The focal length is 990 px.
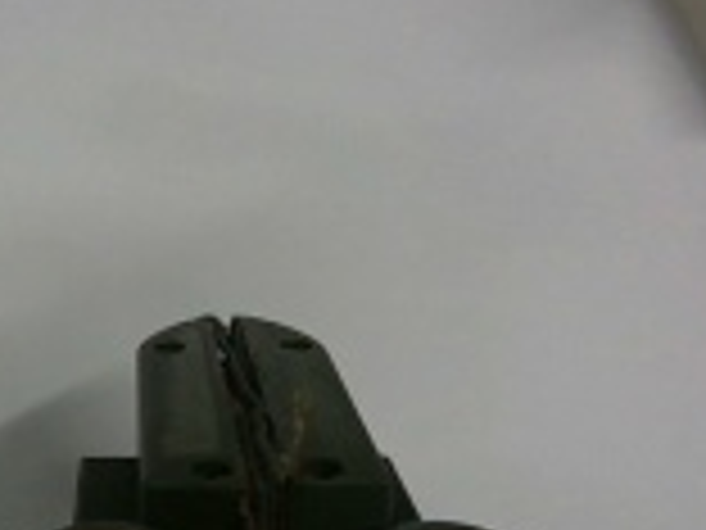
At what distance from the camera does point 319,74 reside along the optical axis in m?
0.167

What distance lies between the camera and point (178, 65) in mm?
159

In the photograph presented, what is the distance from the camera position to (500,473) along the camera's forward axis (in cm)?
14.0

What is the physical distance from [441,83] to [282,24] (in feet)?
0.093

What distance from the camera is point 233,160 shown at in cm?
15.3

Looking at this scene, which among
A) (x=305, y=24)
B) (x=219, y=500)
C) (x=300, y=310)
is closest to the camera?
(x=219, y=500)

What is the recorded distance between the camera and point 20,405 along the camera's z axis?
0.396 feet

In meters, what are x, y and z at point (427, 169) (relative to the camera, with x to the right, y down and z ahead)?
(0.011, -0.015, 0.164)

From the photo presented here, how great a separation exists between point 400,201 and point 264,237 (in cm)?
2.4

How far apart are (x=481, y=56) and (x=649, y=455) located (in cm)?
7.4

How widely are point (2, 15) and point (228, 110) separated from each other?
3.9cm

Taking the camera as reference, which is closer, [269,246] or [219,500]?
[219,500]

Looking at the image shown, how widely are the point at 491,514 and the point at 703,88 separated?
9.8 centimetres

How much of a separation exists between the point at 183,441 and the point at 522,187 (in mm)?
99

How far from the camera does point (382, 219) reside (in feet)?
0.513

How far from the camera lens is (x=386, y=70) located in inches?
6.80

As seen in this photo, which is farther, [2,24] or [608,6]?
[608,6]

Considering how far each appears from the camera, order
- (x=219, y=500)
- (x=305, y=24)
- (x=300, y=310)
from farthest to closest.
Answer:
(x=305, y=24) > (x=300, y=310) > (x=219, y=500)

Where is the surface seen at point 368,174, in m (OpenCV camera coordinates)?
(0.002, -0.014, 0.160)

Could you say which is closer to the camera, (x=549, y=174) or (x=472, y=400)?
(x=472, y=400)

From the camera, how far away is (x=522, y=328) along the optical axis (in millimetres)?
154

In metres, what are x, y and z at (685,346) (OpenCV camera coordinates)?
(0.049, 0.013, 0.162)

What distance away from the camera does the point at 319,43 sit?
171mm
